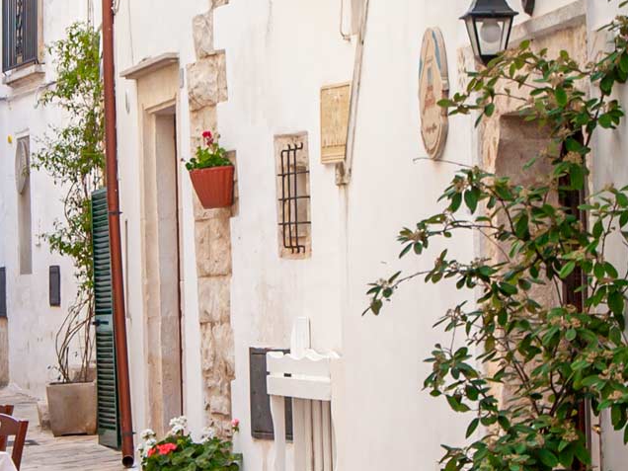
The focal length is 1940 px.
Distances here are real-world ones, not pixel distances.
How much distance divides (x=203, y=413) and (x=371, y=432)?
184 inches

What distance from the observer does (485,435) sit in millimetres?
6787

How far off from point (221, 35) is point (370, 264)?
4.76 m

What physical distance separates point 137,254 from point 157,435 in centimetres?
183

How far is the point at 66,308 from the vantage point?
19.7 m

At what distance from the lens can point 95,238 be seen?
16522 millimetres

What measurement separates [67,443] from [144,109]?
4097mm

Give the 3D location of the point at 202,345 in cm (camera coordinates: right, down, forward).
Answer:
(-75, 74, 1317)

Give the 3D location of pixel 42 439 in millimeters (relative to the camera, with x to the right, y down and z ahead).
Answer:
(-2565, 1945, 18308)

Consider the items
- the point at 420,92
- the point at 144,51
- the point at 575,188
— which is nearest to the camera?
the point at 575,188

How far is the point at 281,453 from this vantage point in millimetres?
11504

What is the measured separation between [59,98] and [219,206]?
5.34 meters

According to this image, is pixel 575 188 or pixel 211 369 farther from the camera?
pixel 211 369

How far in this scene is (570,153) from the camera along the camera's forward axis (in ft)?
20.9

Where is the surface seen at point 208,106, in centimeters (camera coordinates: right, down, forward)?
(-72, -88, 1330)

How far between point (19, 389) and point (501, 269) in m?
16.6

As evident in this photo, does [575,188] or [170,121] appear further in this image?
[170,121]

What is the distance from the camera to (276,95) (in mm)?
11896

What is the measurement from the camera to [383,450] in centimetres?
832

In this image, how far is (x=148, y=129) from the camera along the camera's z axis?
1514 centimetres

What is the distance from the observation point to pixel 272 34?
11.9 meters

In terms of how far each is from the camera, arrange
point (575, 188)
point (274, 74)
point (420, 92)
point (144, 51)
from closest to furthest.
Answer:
point (575, 188) → point (420, 92) → point (274, 74) → point (144, 51)

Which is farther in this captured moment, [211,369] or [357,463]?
[211,369]
